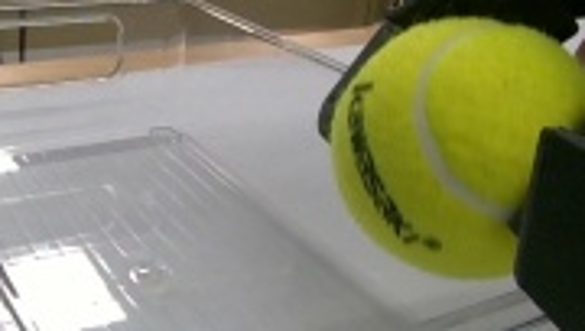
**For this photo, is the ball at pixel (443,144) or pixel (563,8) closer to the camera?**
The ball at pixel (443,144)

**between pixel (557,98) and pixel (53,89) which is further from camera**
Pixel (53,89)

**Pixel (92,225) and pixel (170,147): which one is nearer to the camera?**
Pixel (92,225)

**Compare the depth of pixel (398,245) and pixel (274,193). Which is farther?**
Pixel (274,193)

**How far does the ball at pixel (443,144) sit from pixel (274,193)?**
Approximately 0.187m

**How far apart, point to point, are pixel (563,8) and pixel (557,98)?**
Approximately 0.069m

